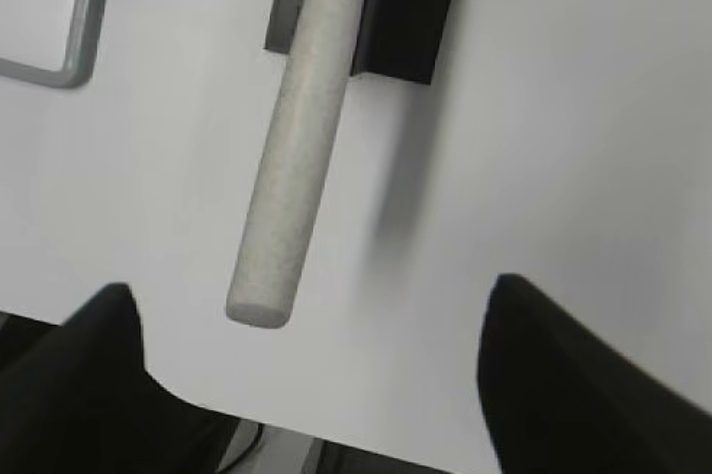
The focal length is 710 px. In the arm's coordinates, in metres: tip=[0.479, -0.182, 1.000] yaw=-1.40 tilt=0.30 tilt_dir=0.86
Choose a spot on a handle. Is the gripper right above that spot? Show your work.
Handle: pixel (306, 118)
Spot straight below the gripper: (393, 151)
Gap right in the image ~ -0.014 m
Gap up in the image ~ 0.030 m
Image right, in the arm's axes = (cos(yaw), sin(yaw)) = (cos(-1.40), sin(-1.40)) = (0.170, -0.985)
Image up, in the arm's axes = (-sin(yaw), cos(yaw)) = (0.985, 0.170)
Move = gap right * image right + gap up * image up = -0.014 * (0.170, -0.985) + 0.030 * (0.985, 0.170) = (0.027, 0.019) m
Target = tip + move = (0.479, -0.182) + (0.027, 0.019) = (0.506, -0.163) m
Length of the move = sqrt(0.027**2 + 0.019**2) = 0.033 m
Lined up (within 0.02 m)? 0.033 >= 0.02, so no
